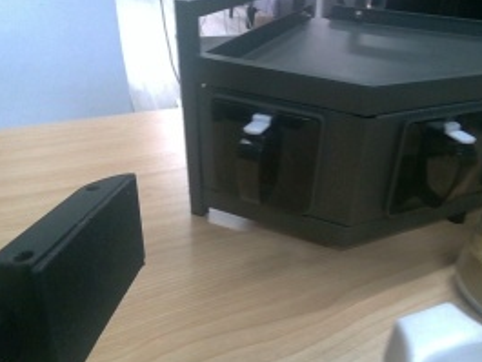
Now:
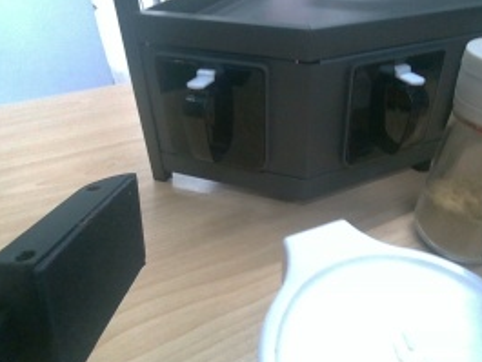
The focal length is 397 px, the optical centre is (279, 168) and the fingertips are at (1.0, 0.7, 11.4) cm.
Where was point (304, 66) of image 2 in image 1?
[360, 119]
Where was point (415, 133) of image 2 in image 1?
[460, 188]
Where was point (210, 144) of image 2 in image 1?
[259, 187]
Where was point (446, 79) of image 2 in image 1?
out of view
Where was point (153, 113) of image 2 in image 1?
[200, 150]
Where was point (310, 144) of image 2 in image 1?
[357, 193]
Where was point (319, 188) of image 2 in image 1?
[359, 235]
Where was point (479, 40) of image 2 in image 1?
out of view
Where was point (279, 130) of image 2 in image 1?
[327, 177]
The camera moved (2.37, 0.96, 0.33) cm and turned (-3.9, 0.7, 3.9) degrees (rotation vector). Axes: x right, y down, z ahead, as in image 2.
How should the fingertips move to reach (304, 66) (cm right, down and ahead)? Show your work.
Match in image 1: (360, 119)
Lens distortion: small
Corrected for the turn = (360, 119) rotated by (3.9, -0.7, -3.9) degrees = (351, 86)
Parallax in x = 351 - 304 = 47 px
Pixels from centre = 351 - 279 = 72 px
Depth = (focal length · move right - pixels from centre · move ahead) / parallax = (397 · 2.37 - 72 · 0.33) / 47 = (940.89 - 23.76) / 47 = 917.13 / 47 = 19.5 cm
Right of the camera = (x - centre x) · depth / focal length = (304 - 279) · 19.5 / 397 = 1.2 cm
Down from the camera = (y - centre y) · depth / focal length = (66 - 168) · 19.5 / 397 = -5.0 cm
Offset = (right, down, depth) - fingertips = (1.2, -5.0, 19.5) - (1.0, 0.7, 11.4) = (0.2, -5.7, 8.1) cm
If I closed now, would that point be between the fingertips? no
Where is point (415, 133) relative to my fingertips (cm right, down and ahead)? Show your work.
Match in image 1: (460, 188)
Lens distortion: small
Corrected for the turn = (460, 188) rotated by (3.9, -0.7, -3.9) degrees = (454, 149)
Parallax in x = 454 - 415 = 39 px
Pixels from centre = 454 - 279 = 175 px
Depth = (focal length · move right - pixels from centre · move ahead) / parallax = (397 · 2.37 - 175 · 0.33) / 39 = (940.89 - 57.75) / 39 = 883.14 / 39 = 22.6 cm
Right of the camera = (x - centre x) · depth / focal length = (415 - 279) · 22.6 / 397 = 7.7 cm
Down from the camera = (y - centre y) · depth / focal length = (133 - 168) · 22.6 / 397 = -2.0 cm
Offset = (right, down, depth) - fingertips = (7.7, -2.0, 22.6) - (1.0, 0.7, 11.4) = (6.7, -2.7, 11.2) cm
If I closed now, would that point be between the fingertips? no
